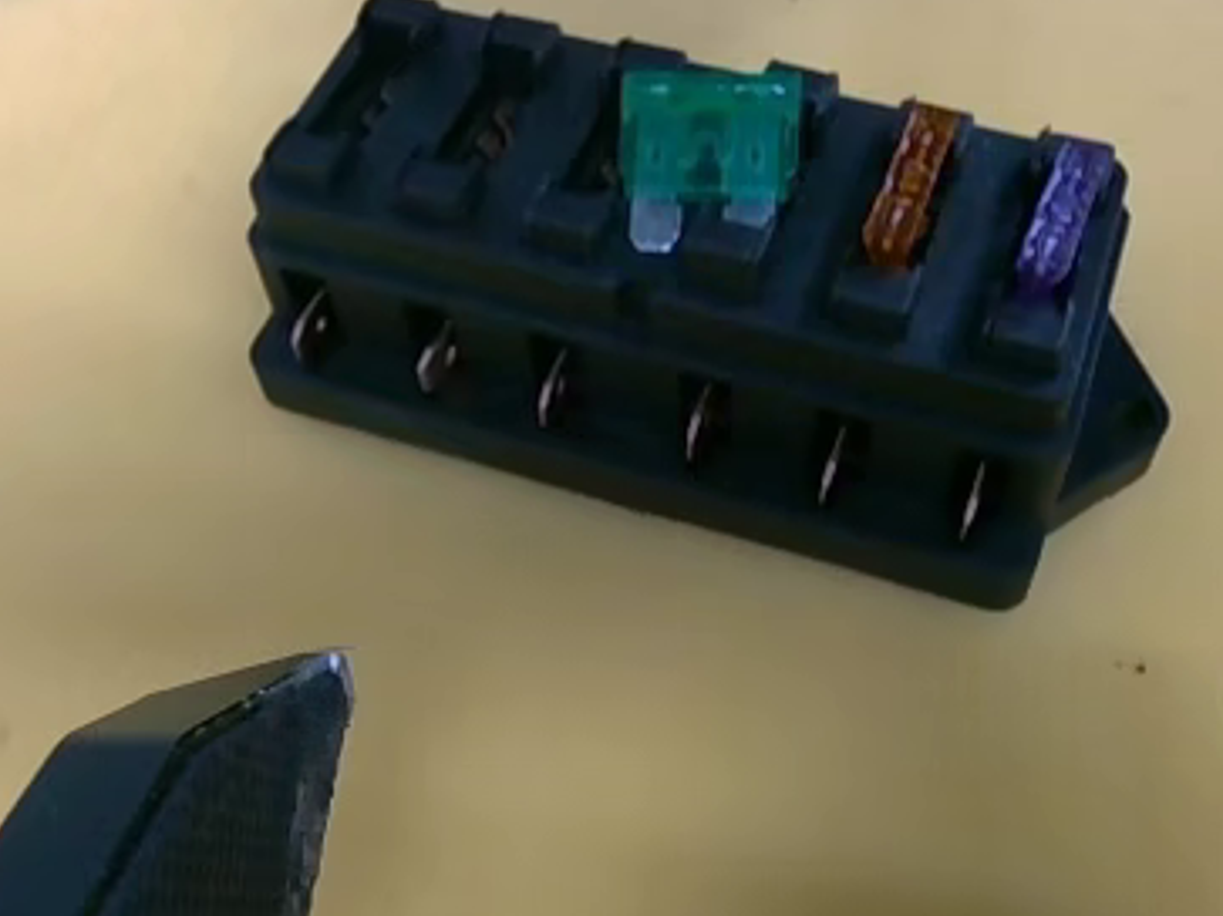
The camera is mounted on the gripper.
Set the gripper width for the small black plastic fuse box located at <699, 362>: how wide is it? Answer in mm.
48 mm
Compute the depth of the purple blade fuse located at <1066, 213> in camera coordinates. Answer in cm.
12.8 cm
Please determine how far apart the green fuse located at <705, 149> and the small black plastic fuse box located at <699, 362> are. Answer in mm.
21 mm
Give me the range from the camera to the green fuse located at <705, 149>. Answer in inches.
5.2 in
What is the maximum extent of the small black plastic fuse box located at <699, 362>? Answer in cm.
10.2 cm
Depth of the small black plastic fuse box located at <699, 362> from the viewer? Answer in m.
0.136 m
